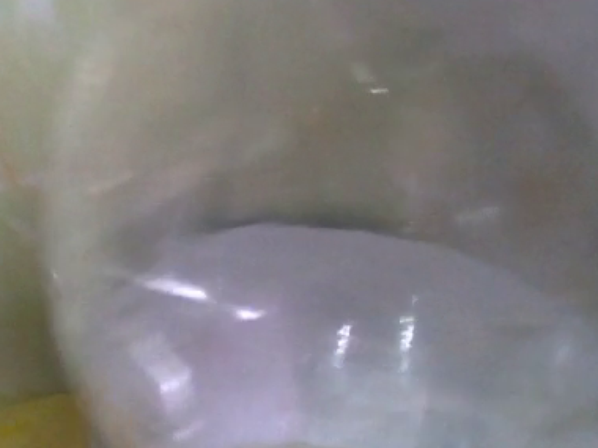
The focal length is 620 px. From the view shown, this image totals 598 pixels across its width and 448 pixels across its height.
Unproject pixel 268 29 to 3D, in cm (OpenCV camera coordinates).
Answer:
(-0.4, -2.3, 7.2)

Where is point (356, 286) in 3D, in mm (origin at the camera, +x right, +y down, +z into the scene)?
(7, 8, 76)

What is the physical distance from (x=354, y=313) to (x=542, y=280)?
0.082 ft

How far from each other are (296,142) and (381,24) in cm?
1.8

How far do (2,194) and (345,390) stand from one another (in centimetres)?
4.9

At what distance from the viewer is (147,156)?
75 millimetres

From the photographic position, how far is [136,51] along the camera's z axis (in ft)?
0.235

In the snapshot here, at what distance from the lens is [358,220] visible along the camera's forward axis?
0.076 m

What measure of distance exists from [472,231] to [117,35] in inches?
1.95

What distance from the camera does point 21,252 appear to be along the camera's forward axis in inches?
3.14

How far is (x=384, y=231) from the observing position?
7.7 cm

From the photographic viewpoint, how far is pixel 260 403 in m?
0.077

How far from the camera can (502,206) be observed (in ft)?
0.255

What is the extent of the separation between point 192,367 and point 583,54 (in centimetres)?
6.4

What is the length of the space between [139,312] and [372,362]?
0.098ft

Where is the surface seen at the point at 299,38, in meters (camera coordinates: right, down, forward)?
(0.000, -0.022, 0.072)

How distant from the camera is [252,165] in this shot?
0.075 m

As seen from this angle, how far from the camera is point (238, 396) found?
0.078 m
